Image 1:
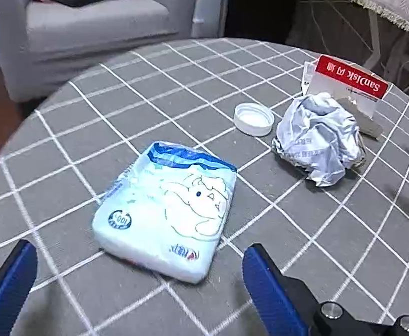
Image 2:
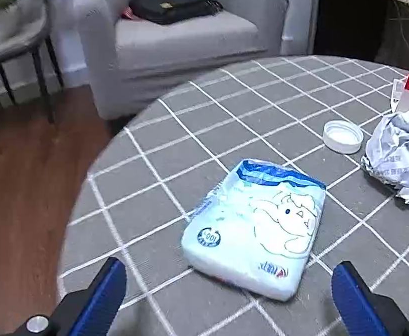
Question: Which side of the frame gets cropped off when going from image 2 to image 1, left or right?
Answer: Left.

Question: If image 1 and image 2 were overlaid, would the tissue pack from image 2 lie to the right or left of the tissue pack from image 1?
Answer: Right.

